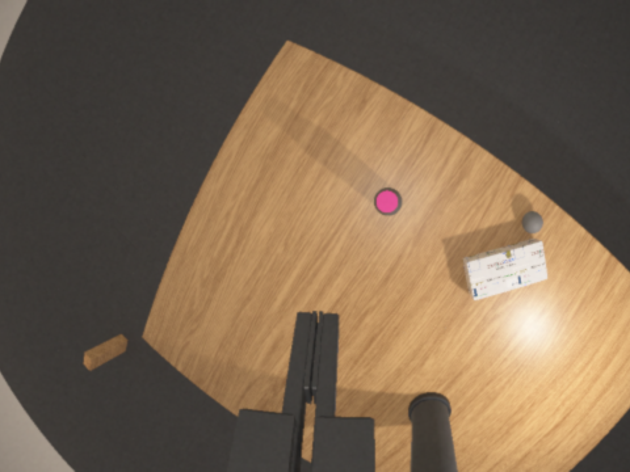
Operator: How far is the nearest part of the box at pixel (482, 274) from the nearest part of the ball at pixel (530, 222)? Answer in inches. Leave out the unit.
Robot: 0.5
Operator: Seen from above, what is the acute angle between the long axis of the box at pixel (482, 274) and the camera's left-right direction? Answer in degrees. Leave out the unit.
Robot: 16
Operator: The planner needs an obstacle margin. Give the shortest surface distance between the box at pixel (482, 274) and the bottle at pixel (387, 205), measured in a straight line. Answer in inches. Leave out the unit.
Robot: 5.7
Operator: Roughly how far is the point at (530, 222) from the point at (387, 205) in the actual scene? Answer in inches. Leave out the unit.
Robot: 10.3
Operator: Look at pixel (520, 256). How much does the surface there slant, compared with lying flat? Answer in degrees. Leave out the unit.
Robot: 1
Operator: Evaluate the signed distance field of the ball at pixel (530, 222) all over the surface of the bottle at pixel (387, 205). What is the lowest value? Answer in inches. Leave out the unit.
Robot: 8.6
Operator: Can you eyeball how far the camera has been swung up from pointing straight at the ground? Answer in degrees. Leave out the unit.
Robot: 16
